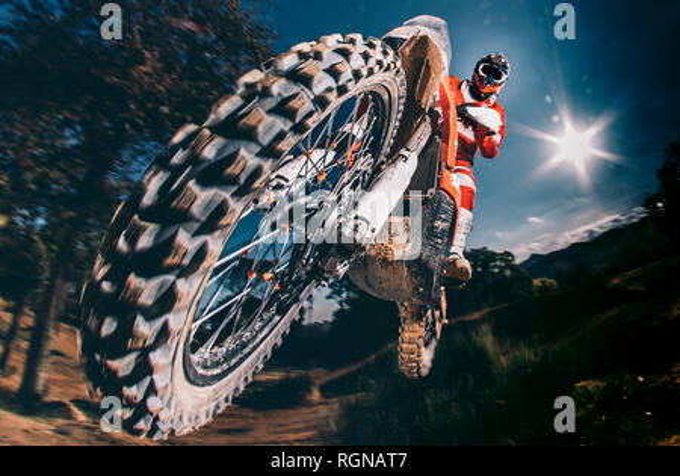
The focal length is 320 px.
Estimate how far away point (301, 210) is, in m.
1.819
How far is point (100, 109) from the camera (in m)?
2.689
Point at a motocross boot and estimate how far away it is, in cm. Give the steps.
Position in the image: (455, 253)
Endpoints: (454, 281), (464, 209)
Apparent size = √((464 - 454)² + (281 - 209)²) = 73 px
True size ≈ 41.4 cm
Depth = focal length × true size / apparent size = 320 × 41.4 / 73 = 181.5 cm
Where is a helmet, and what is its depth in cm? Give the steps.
Position in the image: (490, 74)
Endpoints: (479, 95), (502, 53)
Apparent size = √((502 - 479)² + (95 - 53)²) = 48 px
True size ≈ 28.0 cm
Depth = focal length × true size / apparent size = 320 × 28.0 / 48 = 186.7 cm
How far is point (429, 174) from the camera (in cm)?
191.5
